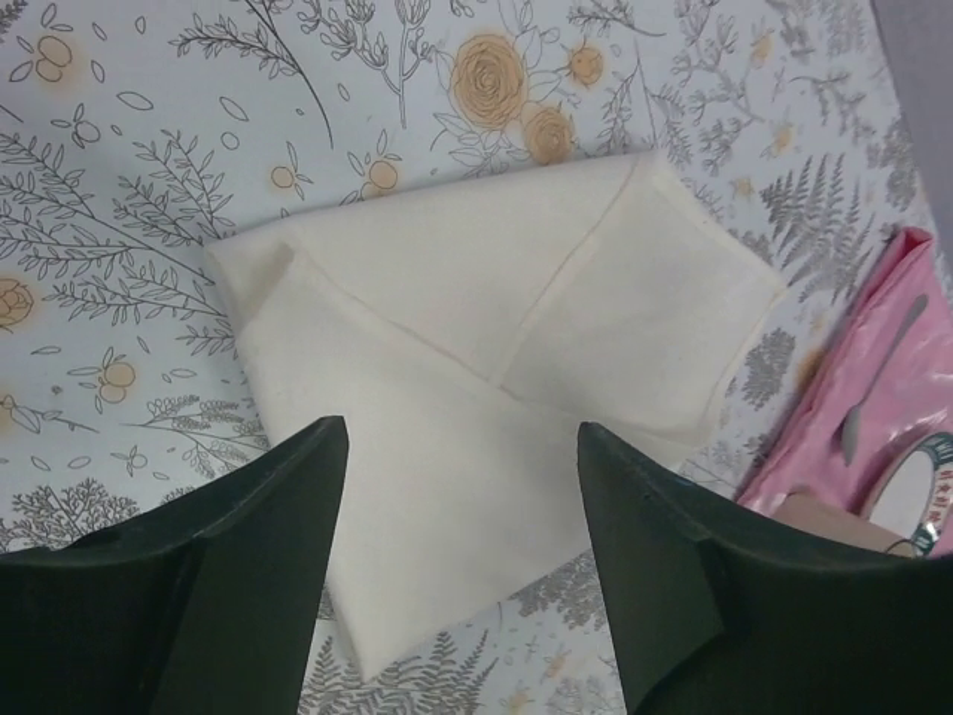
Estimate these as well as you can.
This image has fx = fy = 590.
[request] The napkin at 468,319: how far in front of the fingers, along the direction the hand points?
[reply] 11.3 cm
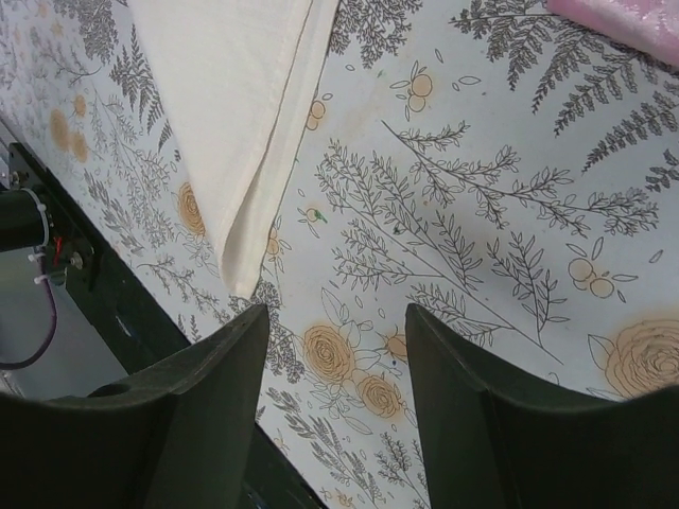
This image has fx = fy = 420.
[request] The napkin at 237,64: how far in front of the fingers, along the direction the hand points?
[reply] 17.0 cm
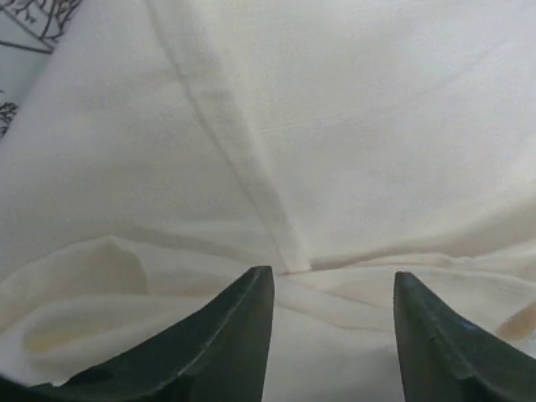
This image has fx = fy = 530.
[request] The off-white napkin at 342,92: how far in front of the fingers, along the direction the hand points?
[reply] 5.4 cm
